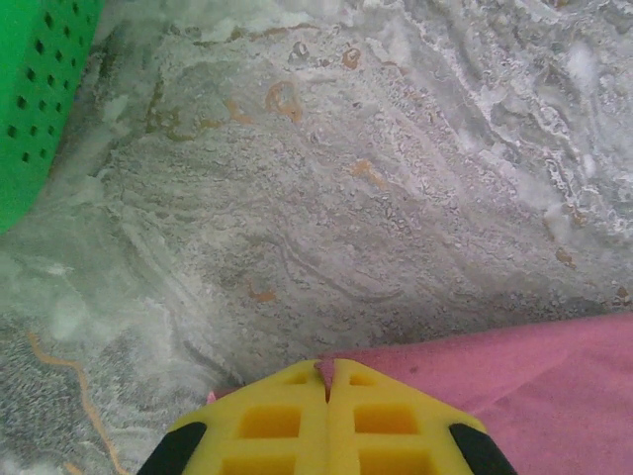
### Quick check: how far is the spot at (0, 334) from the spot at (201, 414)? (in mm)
105

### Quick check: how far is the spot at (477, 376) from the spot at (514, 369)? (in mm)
16

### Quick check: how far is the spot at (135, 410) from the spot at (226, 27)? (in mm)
144

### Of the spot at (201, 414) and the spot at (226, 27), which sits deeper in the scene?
spot at (226, 27)

